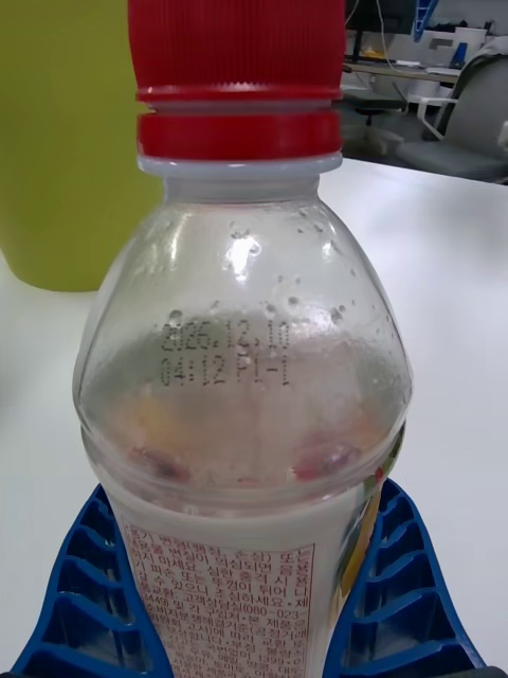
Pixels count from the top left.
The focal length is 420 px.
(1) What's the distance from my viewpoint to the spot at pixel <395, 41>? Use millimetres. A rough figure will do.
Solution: 2810 mm
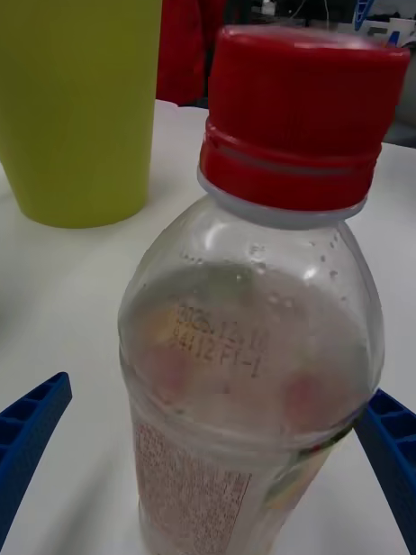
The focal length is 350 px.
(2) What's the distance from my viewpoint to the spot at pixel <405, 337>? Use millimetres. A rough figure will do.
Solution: 296 mm
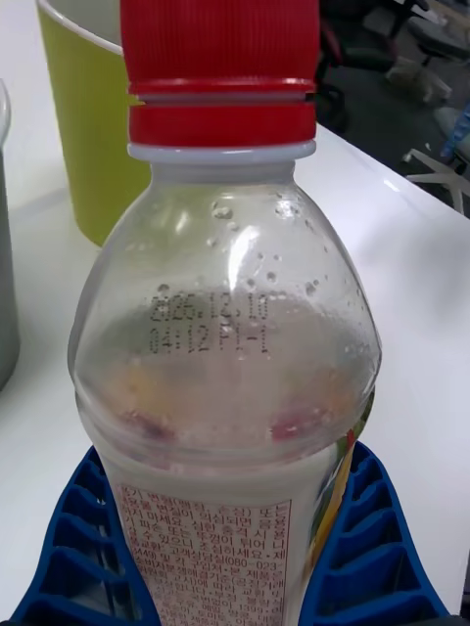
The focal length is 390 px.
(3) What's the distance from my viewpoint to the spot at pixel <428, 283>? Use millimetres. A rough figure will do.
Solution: 583 mm
